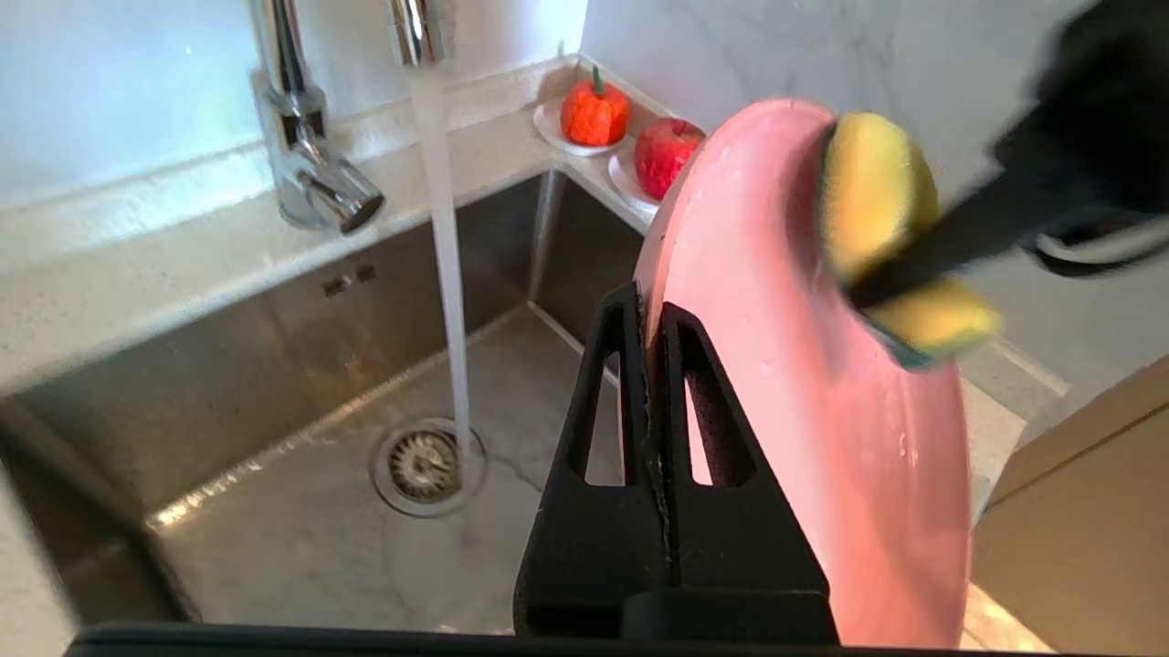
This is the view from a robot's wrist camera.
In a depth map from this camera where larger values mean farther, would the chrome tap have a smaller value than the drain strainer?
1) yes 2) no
1
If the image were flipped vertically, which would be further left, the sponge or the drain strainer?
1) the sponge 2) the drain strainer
2
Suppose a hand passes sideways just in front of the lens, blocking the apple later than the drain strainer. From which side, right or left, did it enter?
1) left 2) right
1
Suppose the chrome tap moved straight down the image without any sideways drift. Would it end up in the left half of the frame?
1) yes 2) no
1
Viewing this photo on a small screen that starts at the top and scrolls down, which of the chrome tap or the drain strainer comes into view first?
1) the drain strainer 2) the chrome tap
2
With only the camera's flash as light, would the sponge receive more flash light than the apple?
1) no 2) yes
2
